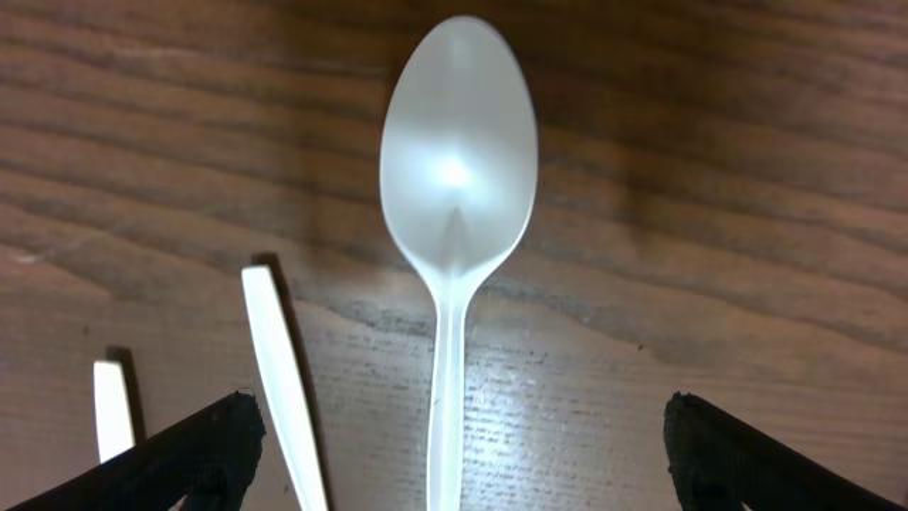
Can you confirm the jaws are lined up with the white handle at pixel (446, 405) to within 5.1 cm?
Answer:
Yes
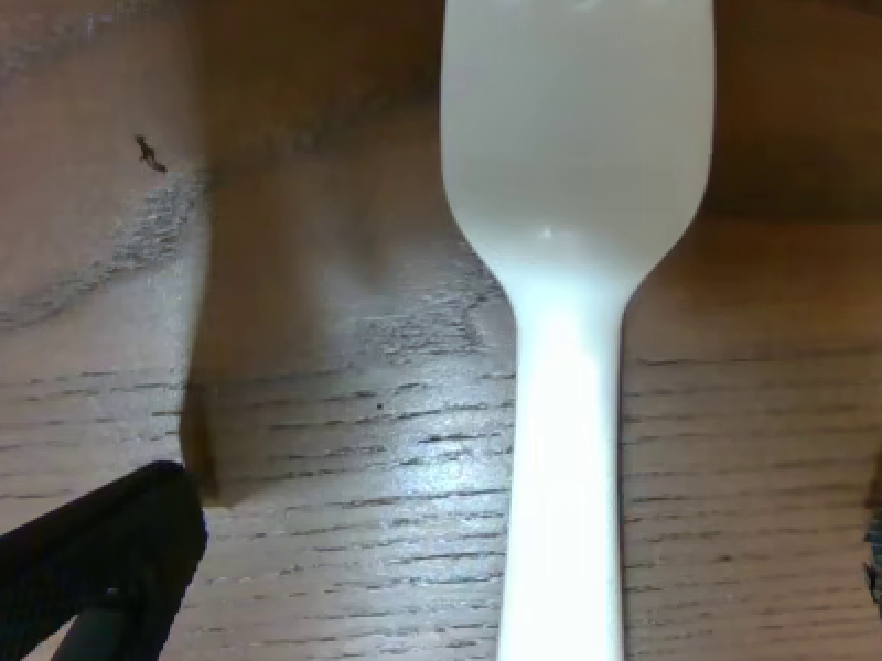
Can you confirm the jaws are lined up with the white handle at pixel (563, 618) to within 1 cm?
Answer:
No
